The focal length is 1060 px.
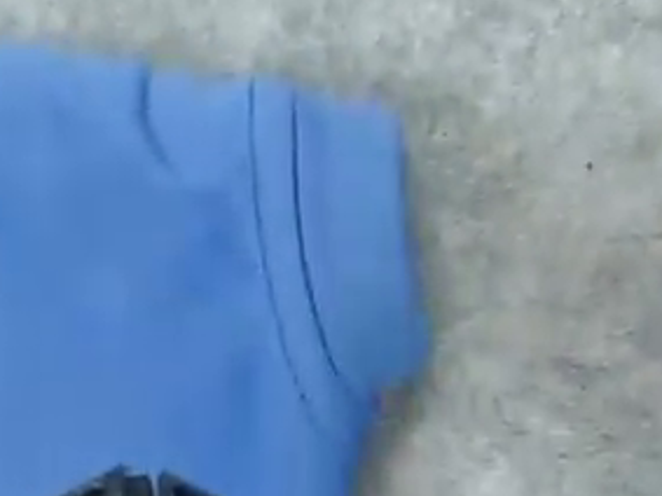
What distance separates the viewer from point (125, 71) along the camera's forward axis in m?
0.194

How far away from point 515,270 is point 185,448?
0.228 ft

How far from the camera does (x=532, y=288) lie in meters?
0.200

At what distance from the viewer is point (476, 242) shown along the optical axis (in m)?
0.199

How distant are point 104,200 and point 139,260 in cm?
1.3

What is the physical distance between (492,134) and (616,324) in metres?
0.042

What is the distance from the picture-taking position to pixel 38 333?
0.196m

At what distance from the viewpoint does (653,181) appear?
200 millimetres

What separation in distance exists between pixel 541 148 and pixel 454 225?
20 millimetres

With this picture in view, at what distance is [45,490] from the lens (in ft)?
0.648

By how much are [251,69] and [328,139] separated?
1.9 cm

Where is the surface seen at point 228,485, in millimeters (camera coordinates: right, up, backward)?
(-19, -45, -199)

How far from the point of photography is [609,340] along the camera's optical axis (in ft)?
0.662

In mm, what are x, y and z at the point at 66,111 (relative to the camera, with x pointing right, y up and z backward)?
(-48, 25, -194)

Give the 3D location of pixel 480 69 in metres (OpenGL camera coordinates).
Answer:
(0.026, 0.031, -0.198)

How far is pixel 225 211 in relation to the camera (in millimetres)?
193

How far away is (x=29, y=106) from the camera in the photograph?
0.194 m

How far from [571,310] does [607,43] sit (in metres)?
0.047
